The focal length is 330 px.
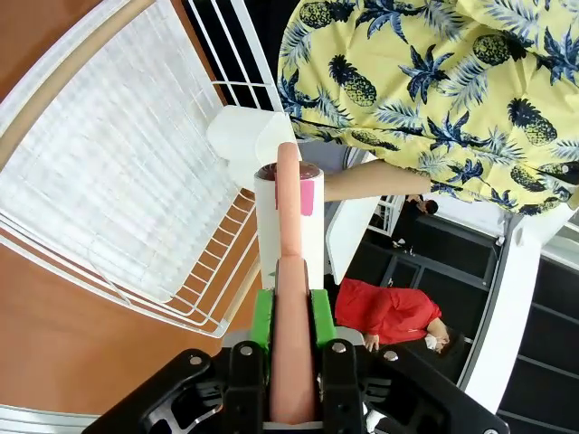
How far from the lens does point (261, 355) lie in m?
0.102

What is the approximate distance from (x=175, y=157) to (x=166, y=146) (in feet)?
0.093

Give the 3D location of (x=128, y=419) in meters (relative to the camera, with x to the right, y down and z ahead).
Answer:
(-0.043, 0.053, 0.069)

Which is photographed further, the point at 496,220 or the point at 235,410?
the point at 496,220

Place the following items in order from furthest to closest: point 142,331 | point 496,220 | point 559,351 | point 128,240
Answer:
point 496,220 → point 559,351 → point 142,331 → point 128,240

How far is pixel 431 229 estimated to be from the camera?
5206mm

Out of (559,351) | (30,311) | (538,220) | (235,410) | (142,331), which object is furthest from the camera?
(538,220)

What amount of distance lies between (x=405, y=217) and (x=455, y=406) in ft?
18.761

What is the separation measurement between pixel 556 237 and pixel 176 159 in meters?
5.703

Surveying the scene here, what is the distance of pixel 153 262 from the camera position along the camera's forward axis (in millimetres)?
495

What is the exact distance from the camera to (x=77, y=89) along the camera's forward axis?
0.287 metres

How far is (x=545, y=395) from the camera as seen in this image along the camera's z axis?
10.009 ft

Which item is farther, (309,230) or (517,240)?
(517,240)

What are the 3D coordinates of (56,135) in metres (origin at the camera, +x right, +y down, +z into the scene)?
(-0.252, -0.094, 0.285)

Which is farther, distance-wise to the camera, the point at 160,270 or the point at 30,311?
the point at 160,270

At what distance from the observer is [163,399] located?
8.0cm

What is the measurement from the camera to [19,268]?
28.2 cm

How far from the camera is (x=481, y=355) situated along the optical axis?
350.6cm

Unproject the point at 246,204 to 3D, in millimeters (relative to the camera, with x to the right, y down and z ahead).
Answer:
(-90, -36, 692)

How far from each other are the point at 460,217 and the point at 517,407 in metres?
3.207

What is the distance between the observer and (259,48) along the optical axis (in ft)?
1.153

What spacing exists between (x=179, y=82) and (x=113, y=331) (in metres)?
0.392

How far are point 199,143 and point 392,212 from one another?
4134mm
